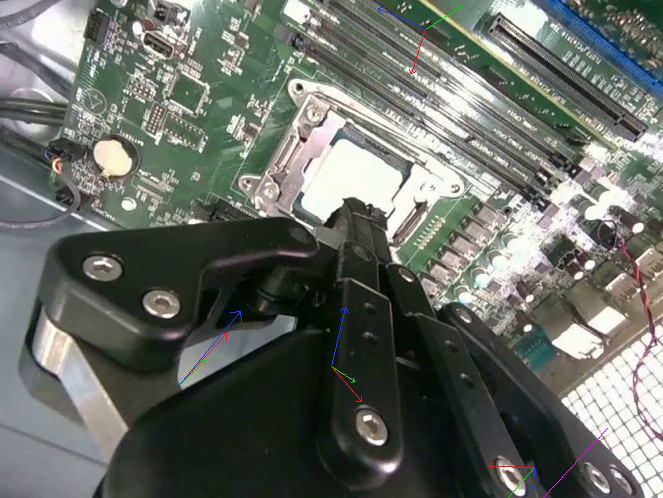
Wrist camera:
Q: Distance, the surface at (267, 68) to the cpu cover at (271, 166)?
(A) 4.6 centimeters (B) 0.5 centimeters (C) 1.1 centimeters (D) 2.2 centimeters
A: A
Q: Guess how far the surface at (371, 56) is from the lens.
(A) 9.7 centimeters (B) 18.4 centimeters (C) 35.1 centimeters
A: B
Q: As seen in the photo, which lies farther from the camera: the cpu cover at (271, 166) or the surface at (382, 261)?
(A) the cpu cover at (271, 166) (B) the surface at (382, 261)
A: A
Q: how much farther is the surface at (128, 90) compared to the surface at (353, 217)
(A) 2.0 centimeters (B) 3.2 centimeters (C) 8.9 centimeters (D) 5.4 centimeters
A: D
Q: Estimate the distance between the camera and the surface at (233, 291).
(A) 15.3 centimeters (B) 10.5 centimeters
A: B
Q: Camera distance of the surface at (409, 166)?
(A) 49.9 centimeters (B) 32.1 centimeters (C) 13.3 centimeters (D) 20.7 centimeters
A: D
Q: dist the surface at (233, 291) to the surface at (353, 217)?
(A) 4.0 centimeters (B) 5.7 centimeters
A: B
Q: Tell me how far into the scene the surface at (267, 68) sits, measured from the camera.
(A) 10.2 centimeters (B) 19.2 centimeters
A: B
